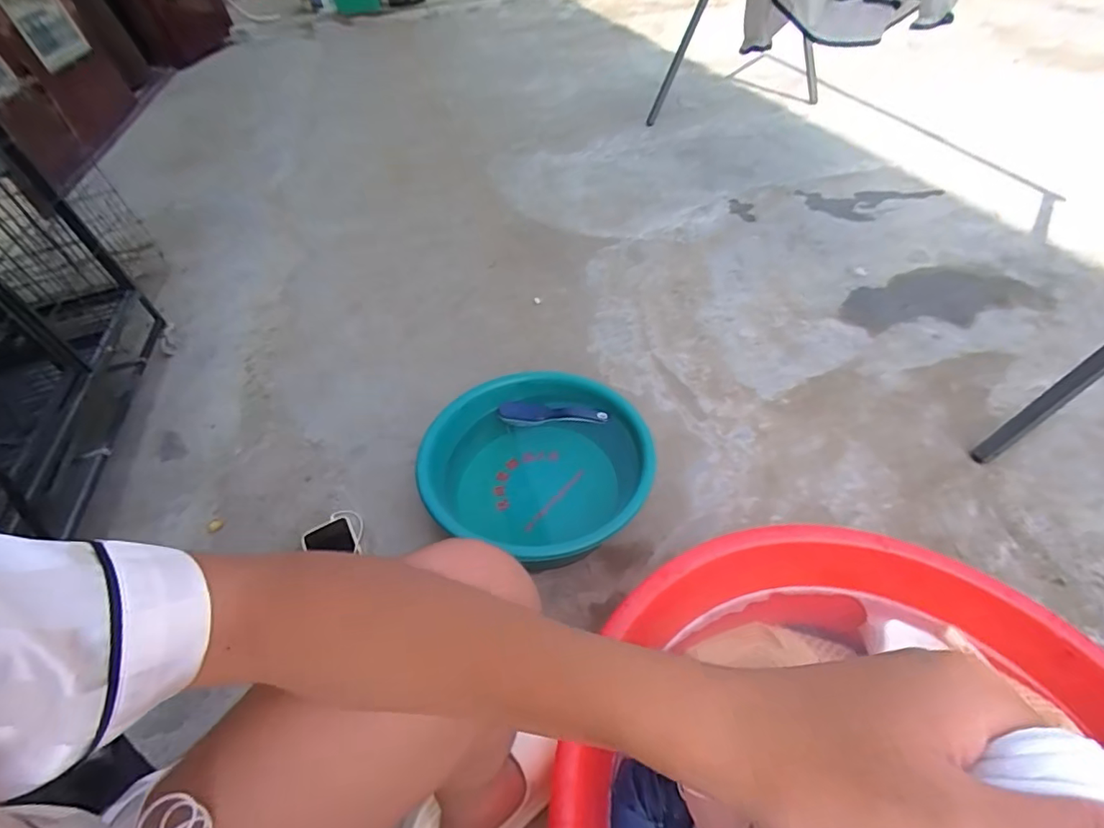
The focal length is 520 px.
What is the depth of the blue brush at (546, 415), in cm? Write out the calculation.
Edges: (496, 413), (608, 414)
Actual size parallel to the image plane ≈ 19.0 cm
Size in pixels = √((608 - 496)² + (414 - 413)²) = 112 px
Depth = focal length · actual size / size in pixels = 520 · 19.0 / 112 = 88.2 cm
